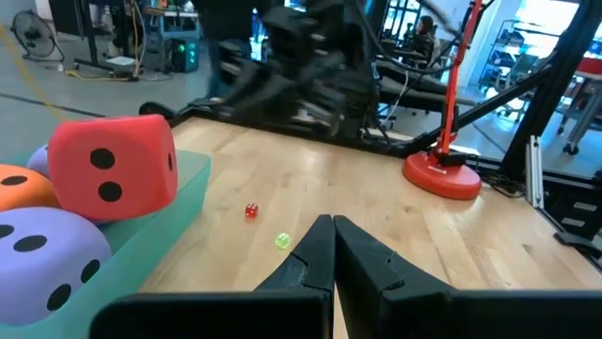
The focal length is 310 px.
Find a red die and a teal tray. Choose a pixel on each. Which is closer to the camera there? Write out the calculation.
Red die: at (111, 153), depth ≈ 23.0 cm
Teal tray: at (143, 236), depth ≈ 26.0 cm
Comparison: 23.0 < 26.0
Closer to the camera: red die
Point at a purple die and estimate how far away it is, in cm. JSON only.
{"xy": [55, 249], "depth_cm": 20.1}
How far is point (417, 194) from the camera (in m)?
0.54
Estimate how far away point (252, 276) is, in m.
0.31
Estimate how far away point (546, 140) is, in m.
3.99
